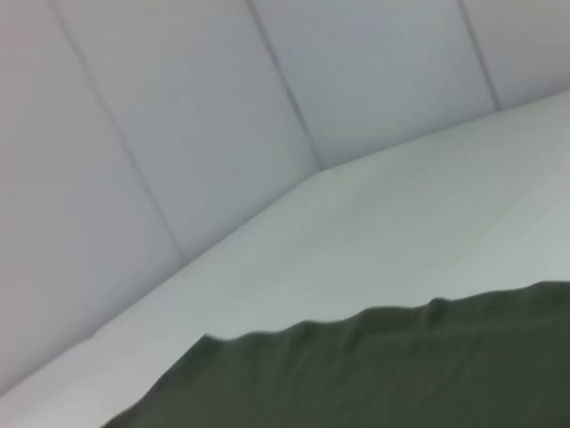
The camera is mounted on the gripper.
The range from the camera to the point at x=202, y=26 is 1.363 m.
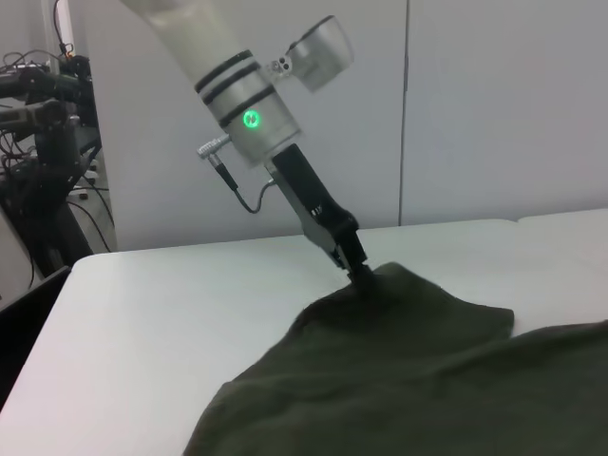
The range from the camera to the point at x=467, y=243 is 0.740 m.
